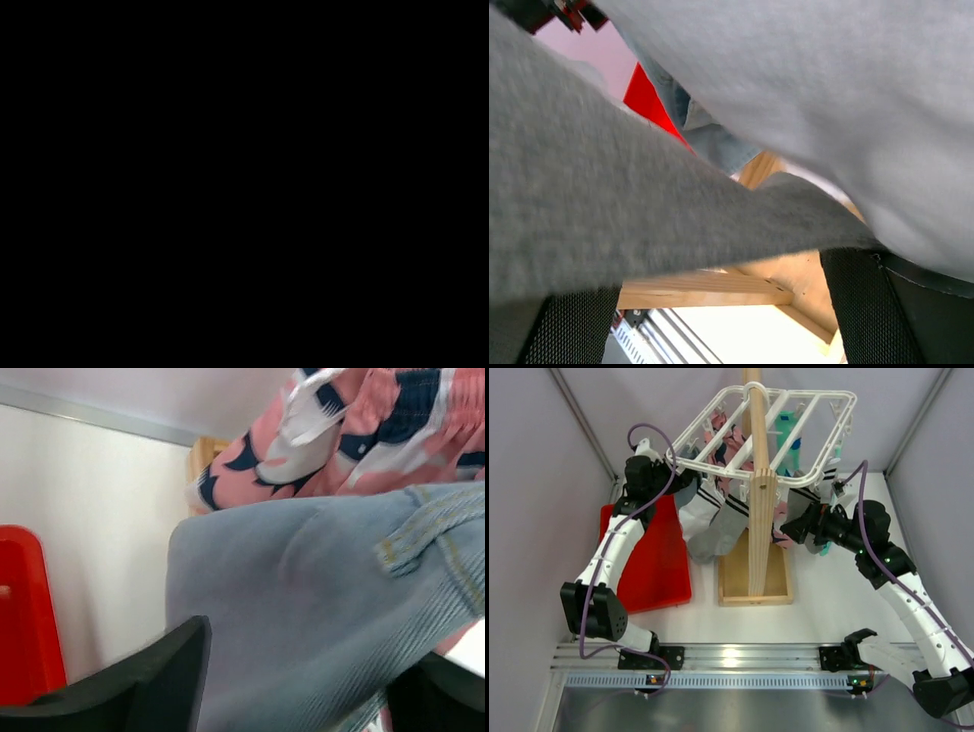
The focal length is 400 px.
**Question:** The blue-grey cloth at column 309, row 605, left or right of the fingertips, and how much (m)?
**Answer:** Right by 0.008 meters.

